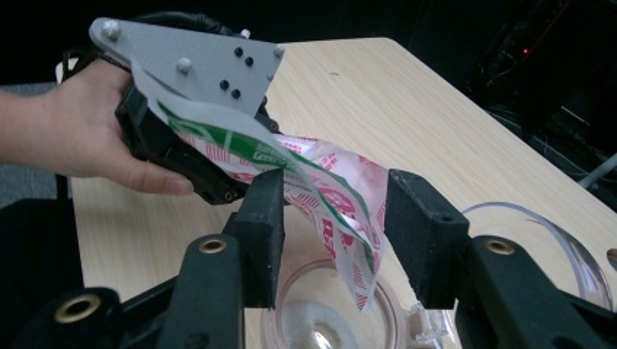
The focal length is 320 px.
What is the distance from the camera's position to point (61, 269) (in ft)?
1.00

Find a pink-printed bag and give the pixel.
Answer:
(328,197)

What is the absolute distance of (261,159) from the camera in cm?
11.1

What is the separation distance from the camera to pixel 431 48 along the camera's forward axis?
5.216ft

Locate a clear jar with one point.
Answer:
(328, 320)

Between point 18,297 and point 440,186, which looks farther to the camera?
point 440,186

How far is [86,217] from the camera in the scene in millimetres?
278

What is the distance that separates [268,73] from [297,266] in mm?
111

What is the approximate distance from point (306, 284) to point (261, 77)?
0.12 metres

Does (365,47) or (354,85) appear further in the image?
(365,47)

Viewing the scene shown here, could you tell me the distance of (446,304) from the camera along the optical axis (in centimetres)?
7.8

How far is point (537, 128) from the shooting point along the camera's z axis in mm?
1436

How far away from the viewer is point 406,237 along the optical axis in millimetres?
85

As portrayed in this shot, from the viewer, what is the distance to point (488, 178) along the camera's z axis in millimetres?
425

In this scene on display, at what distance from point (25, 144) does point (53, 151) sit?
19 mm

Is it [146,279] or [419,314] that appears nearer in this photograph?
[419,314]

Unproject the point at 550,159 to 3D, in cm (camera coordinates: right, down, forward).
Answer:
(123.7, -7.6, 159.8)

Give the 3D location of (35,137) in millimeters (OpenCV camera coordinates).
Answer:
(-165, -22, 191)

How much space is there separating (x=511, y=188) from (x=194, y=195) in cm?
40.1
